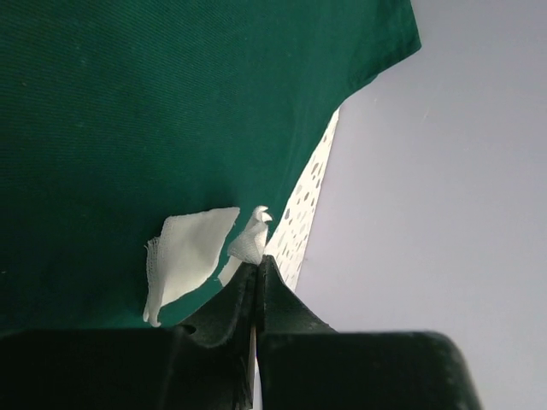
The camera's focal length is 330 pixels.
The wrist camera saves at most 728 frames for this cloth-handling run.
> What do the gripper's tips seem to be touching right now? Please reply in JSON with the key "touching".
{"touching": "a piece of white fabric"}
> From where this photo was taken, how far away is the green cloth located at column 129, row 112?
9.3 cm
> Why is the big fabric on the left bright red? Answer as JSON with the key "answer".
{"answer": "The big fabric on the left isn't red; it is dark green."}
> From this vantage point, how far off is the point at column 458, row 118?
31.6 cm
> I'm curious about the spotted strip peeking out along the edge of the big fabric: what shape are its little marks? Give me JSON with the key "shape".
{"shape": "roughly oval"}
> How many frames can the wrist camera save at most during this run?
It can save at most 728 frames.
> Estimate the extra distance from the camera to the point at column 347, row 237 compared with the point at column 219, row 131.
36.7 cm
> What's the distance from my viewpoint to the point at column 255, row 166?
19.2 cm
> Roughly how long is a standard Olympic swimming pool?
50 metres
